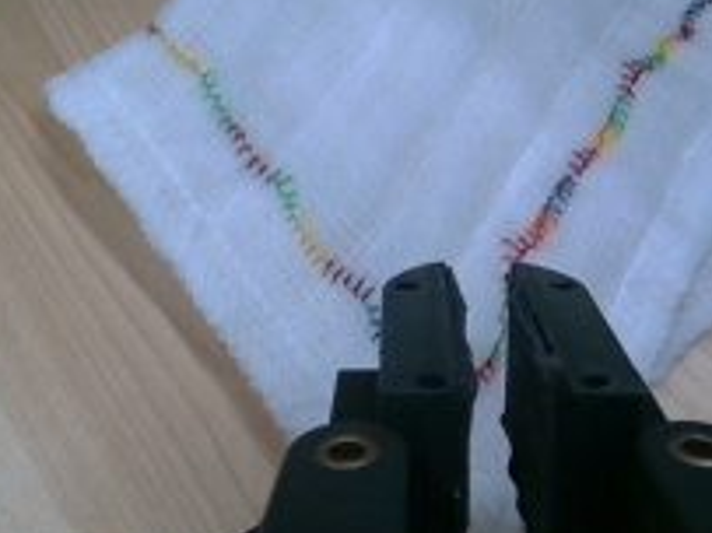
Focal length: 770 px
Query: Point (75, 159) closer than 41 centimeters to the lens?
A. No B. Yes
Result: B
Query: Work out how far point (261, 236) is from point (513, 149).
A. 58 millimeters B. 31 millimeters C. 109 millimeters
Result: A
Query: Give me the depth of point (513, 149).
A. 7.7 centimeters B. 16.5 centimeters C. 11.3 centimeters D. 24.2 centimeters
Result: B
